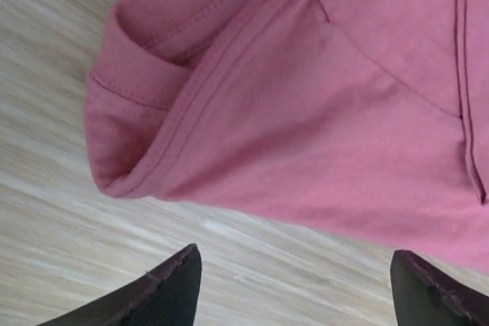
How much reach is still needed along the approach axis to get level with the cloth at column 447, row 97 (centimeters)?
9.4
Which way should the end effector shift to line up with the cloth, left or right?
right
